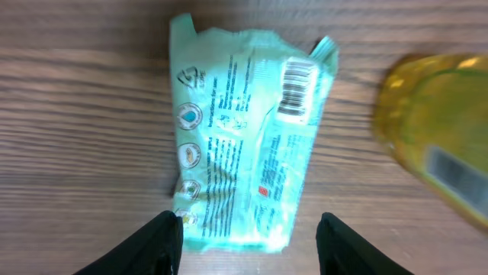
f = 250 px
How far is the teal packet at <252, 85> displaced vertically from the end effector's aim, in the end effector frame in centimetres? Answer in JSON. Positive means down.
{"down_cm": -4.6}

